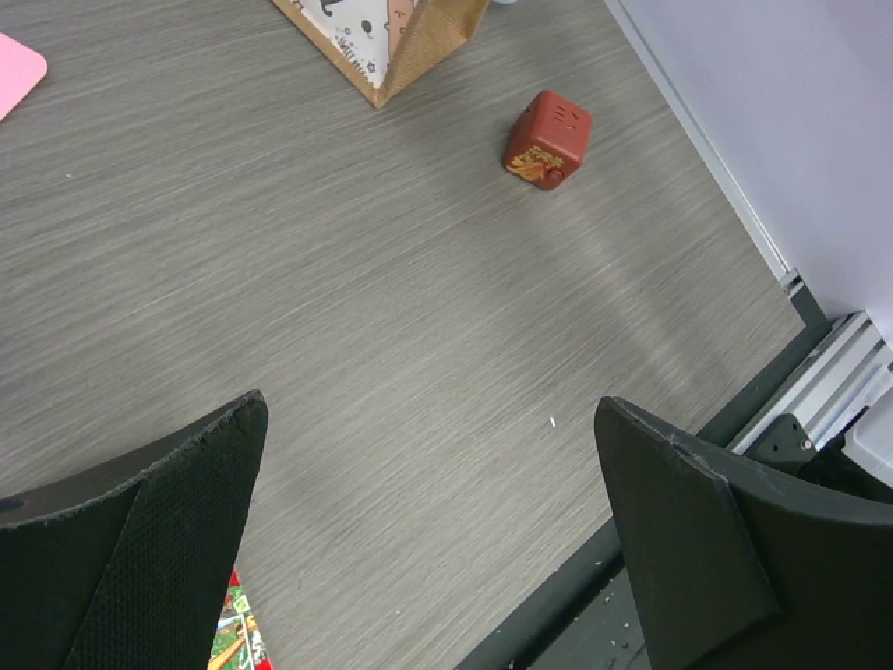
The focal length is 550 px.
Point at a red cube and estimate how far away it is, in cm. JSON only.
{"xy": [549, 140], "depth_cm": 46.3}
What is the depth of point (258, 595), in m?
0.354
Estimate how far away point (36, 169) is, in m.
0.363
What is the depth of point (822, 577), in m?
0.064
